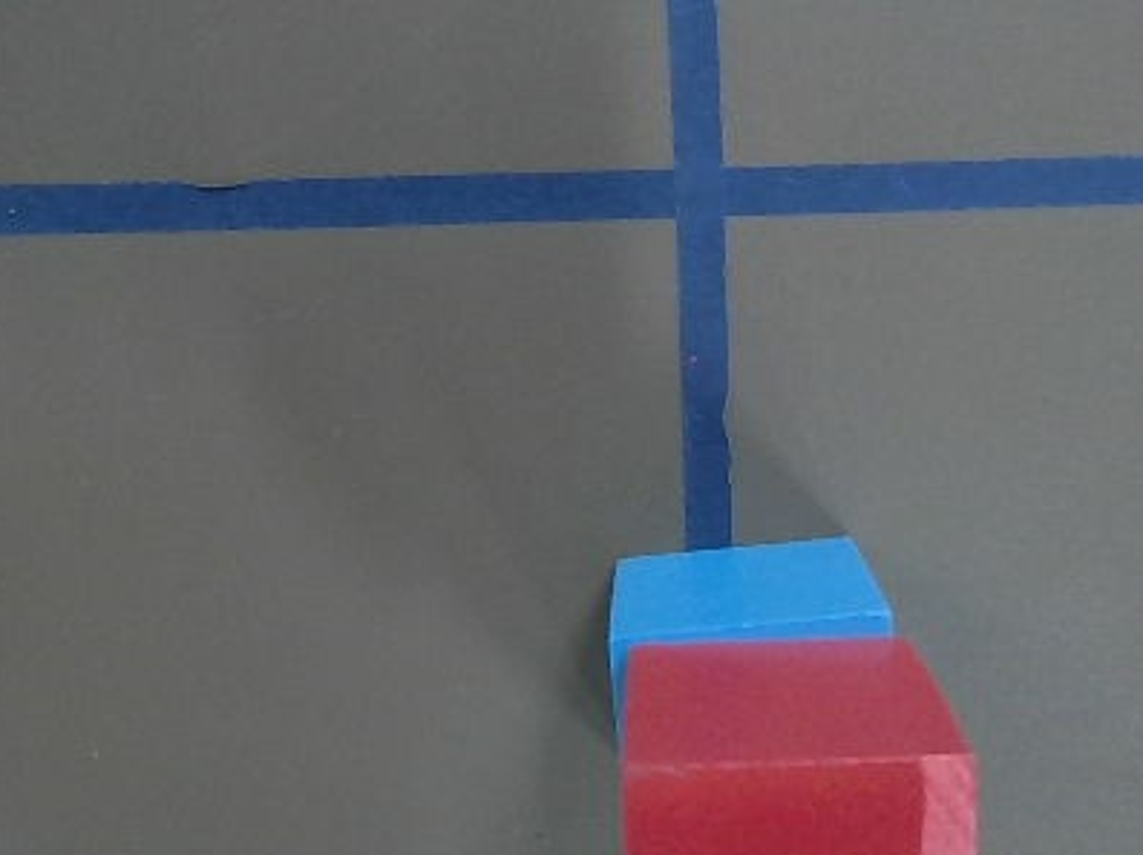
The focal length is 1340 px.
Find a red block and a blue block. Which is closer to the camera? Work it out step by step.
Red block: at (798, 749), depth ≈ 19.1 cm
Blue block: at (813, 588), depth ≈ 25.0 cm
Depths: 19.1 < 25.0
Closer to the camera: red block
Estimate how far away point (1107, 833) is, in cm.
29.3
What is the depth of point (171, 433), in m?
0.273
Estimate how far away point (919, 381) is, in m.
0.278
